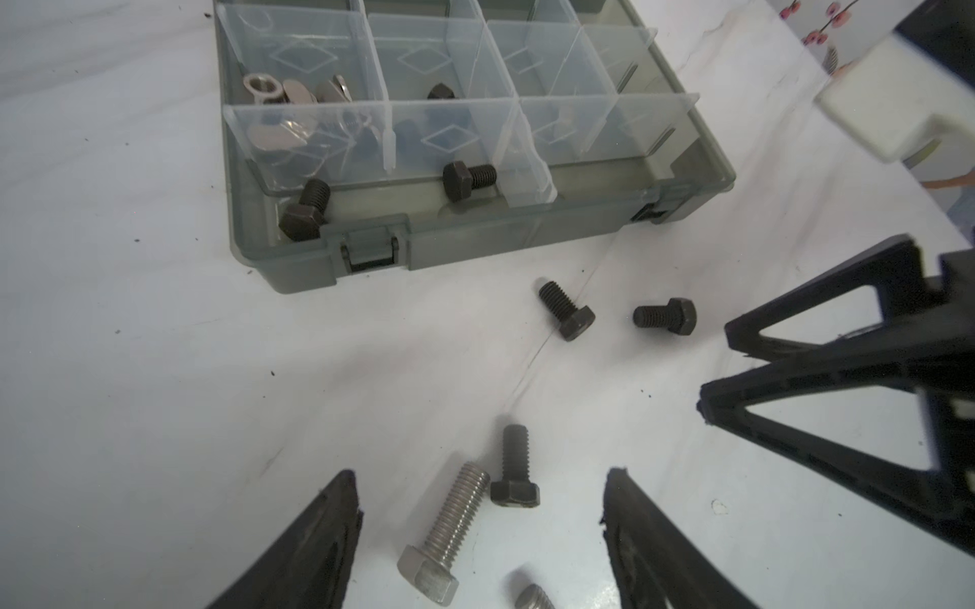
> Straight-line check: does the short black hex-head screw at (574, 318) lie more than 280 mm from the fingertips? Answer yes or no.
no
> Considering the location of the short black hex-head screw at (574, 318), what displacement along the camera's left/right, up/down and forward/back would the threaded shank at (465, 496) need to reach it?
right: 60 mm; up: 73 mm; forward: 39 mm
